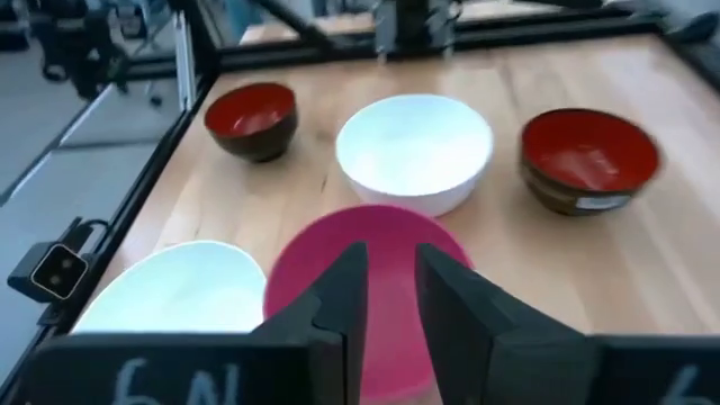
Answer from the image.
What is the forward (approach-axis) distance from the jaw tips to the pink bowl near (x=390, y=228), in centimetres? Tell me briefly.
Answer:
The pink bowl near (x=390, y=228): 18.6 cm.
What is the forward (approach-axis) distance from the jaw tips to the white bowl near (x=413, y=146), in centimetres? Tell me briefly.
Answer:
The white bowl near (x=413, y=146): 35.0 cm.
What is the forward (approach-axis) distance from the jaw tips to the small dark red bowl near (x=251, y=117), in centimetres? Tell me briefly.
Answer:
The small dark red bowl near (x=251, y=117): 39.3 cm.
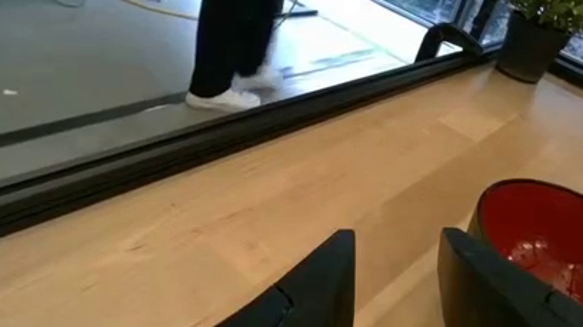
What is the forward (approach-axis) distance from the jaw tips to the small dark red bowl near (x=546, y=227), in centimetres? Tell me briefly.
Answer:
The small dark red bowl near (x=546, y=227): 15.9 cm.
